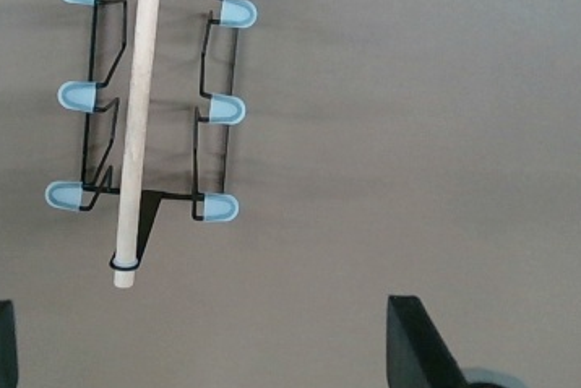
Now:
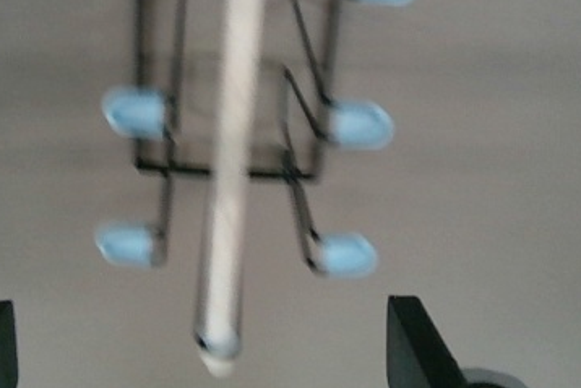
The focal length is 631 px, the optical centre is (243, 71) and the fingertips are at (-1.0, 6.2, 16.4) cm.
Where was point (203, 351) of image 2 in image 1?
[114, 271]
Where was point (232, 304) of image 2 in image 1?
[133, 227]
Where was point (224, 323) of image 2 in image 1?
[127, 244]
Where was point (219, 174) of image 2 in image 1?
[127, 126]
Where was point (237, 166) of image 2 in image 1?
[139, 120]
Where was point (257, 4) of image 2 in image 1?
[152, 16]
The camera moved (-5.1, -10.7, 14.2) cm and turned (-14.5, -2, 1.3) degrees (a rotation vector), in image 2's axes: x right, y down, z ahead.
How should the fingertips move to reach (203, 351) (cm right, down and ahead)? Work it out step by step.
Same point in image 1: (114, 271)
Lens distortion: small
With the camera's turn undone = (114, 271) rotated by (14.5, 2, -1.3) degrees = (145, 107)
Disparity in y = 107 − 351 = -244 px
Pixels from centre = 107 − 71 = 36 px
Depth = (focal length × move down − pixels from centre × move ahead) ÷ disparity = (631 × (-10.7) − 36 × 14.2) ÷ (-244) = (-6751.7 − 511.2) ÷ (-244) = -7262.9 ÷ (-244) = 29.8 cm
Right of the camera = (x − centre x) × depth ÷ focal length = (203 − 243) × 29.8 ÷ 631 = -1.9 cm
Down from the camera = (y − centre y) × depth ÷ focal length = (351 − 71) × 29.8 ÷ 631 = 13.2 cm
Offset = (right, down, depth) − fingertips = (-1.9, 13.2, 29.8) − (-1.0, 6.2, 16.4) = (-0.9, 7.0, 13.4) cm
Would the fingertips close on that exact spot? no
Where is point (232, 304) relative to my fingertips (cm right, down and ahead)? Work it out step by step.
Same point in image 1: (133, 227)
Lens distortion: small
With the camera's turn undone = (133, 227) rotated by (14.5, 2, -1.3) degrees = (160, 66)
Disparity in y = 66 − 304 = -238 px
Pixels from centre = 66 − 71 = -5 px
Depth = (focal length × move down − pixels from centre × move ahead) ÷ disparity = (631 × (-10.7) − (-5) × 14.2) ÷ (-238) = (-6751.7 − (-71)) ÷ (-238) = -6680.7 ÷ (-238) = 28.1 cm
Right of the camera = (x − centre x) × depth ÷ focal length = (232 − 243) × 28.1 ÷ 631 = -0.5 cm
Down from the camera = (y − centre y) × depth ÷ focal length = (304 − 71) × 28.1 ÷ 631 = 10.4 cm
Offset = (right, down, depth) − fingertips = (-0.5, 10.4, 28.1) − (-1.0, 6.2, 16.4) = (0.5, 4.2, 11.7) cm
Would the fingertips close on that exact spot? no
